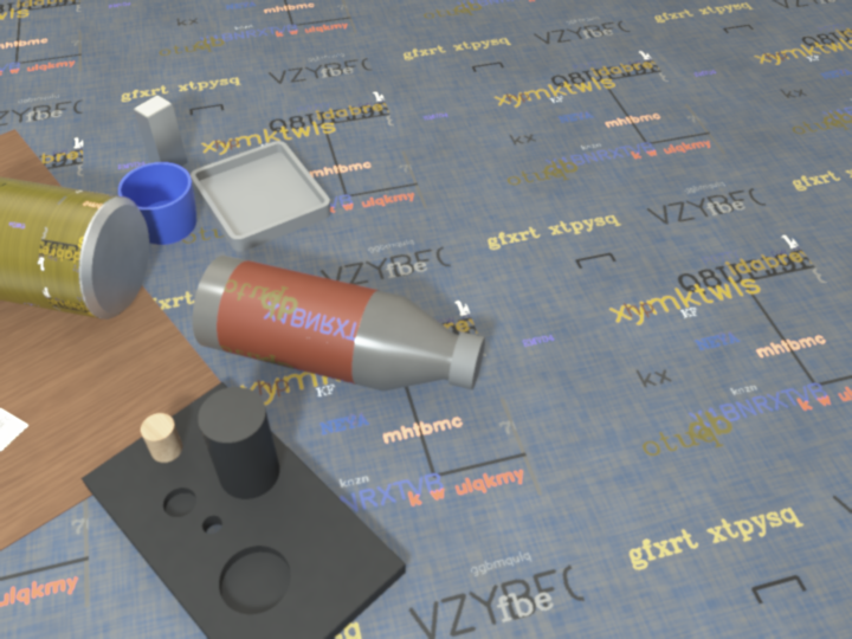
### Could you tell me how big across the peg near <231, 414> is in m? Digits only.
0.032

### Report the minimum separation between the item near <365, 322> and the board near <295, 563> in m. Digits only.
0.017

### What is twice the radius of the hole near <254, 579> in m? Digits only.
0.034

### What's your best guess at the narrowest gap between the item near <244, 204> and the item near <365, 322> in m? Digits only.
0.045

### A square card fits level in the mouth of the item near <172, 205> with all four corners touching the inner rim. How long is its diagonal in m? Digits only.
0.043

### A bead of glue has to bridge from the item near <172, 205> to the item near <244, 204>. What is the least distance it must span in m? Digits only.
0.007

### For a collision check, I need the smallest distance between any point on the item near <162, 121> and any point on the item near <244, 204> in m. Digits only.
0.022

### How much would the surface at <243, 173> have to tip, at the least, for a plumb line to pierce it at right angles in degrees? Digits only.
0

